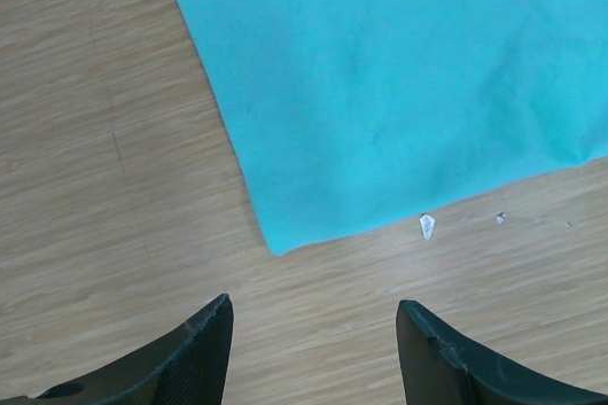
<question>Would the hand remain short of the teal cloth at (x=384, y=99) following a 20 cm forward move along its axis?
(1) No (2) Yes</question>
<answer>1</answer>
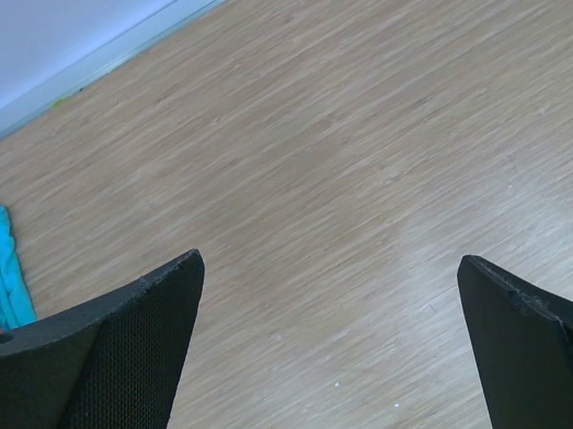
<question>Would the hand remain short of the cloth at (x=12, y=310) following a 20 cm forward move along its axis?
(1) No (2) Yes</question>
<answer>1</answer>
